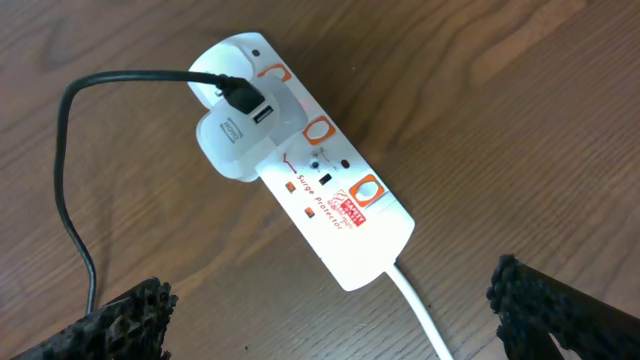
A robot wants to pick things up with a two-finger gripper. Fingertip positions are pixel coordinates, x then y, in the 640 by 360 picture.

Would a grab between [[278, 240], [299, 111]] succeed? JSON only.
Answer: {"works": false, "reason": "finger_hits_object"}

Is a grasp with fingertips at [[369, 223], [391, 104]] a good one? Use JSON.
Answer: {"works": false, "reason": "finger_hits_object"}

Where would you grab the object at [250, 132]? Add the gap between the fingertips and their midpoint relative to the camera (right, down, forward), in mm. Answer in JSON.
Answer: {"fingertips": [[187, 177], [232, 18]], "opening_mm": 90, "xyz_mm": [-56, -44, 171]}

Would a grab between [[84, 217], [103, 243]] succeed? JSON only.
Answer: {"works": false, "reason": "finger_hits_object"}

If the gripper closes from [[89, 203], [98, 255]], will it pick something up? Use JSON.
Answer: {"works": false, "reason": "too_narrow"}

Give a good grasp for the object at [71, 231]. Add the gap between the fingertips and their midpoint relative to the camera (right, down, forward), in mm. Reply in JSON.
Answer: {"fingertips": [[78, 230], [109, 229]], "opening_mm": 27, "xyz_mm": [-176, 41, 253]}

